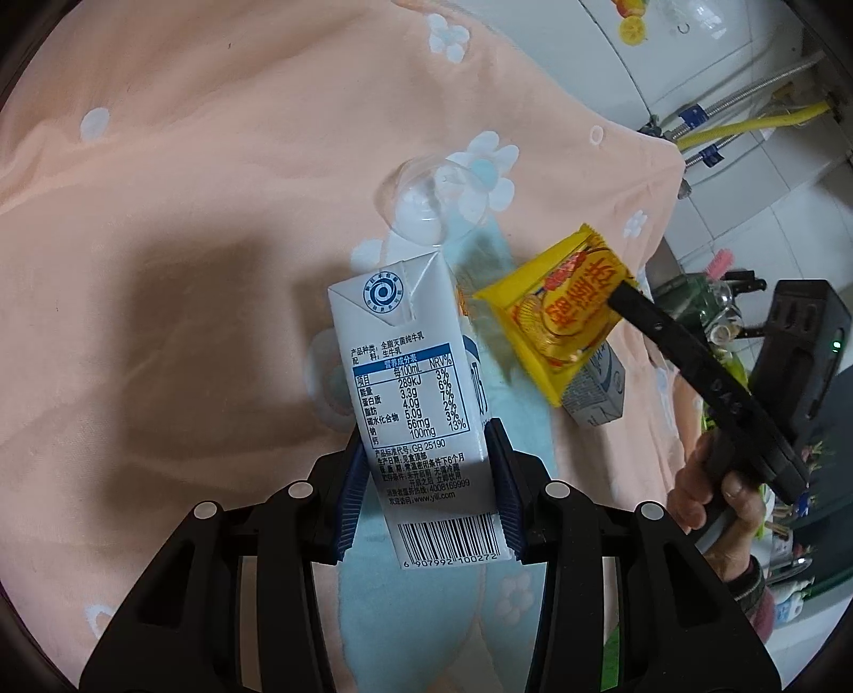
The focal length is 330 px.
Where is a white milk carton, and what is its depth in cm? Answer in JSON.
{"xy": [413, 410], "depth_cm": 9.5}
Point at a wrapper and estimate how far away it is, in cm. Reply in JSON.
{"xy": [560, 314], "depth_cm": 18.7}
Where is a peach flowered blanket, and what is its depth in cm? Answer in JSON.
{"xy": [213, 160], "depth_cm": 13.3}
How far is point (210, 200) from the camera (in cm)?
13.3
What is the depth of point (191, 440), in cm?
10.0
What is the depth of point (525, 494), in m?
0.075
